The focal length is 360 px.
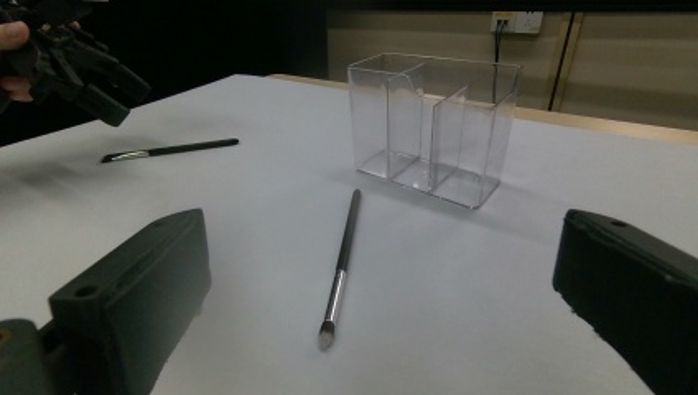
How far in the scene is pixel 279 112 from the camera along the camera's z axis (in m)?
0.508

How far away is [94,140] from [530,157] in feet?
1.725

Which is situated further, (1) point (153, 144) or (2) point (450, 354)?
(1) point (153, 144)

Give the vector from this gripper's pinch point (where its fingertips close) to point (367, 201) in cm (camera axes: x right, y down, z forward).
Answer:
(0.8, -0.2, 19.5)

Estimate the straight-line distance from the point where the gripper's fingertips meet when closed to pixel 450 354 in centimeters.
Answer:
11.3

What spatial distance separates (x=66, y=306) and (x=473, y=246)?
23.8cm

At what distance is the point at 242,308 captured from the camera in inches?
8.60

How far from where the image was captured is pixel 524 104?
1.439 m

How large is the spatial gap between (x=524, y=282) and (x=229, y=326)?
180 millimetres

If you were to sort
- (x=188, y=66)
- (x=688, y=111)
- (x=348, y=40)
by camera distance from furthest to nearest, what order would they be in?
(x=348, y=40) → (x=688, y=111) → (x=188, y=66)

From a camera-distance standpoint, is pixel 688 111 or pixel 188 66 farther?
pixel 688 111

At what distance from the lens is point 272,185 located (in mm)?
340

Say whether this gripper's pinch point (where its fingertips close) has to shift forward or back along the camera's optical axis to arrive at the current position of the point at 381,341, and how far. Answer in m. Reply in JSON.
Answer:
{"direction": "forward", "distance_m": 0.081}

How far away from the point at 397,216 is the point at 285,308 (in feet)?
0.382

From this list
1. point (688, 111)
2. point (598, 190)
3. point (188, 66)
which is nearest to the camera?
point (598, 190)

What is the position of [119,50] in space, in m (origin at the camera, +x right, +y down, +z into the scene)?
(-0.529, -0.337, 0.819)

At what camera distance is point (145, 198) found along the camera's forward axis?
0.335 metres

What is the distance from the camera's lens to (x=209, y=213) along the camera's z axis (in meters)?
0.308

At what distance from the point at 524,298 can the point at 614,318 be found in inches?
5.89

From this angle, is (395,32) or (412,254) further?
(395,32)

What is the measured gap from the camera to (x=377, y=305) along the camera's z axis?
8.42 inches

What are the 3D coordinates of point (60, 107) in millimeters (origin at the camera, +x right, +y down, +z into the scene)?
(-626, -192, 769)

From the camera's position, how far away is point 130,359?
2.37 inches

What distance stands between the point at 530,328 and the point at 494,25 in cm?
142.7

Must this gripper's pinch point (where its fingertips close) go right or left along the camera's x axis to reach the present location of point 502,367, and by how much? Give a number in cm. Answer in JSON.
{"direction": "right", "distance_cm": 6.8}

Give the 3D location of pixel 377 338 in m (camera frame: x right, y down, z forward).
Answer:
(0.016, 0.078, 0.195)

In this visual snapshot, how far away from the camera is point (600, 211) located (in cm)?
27.5
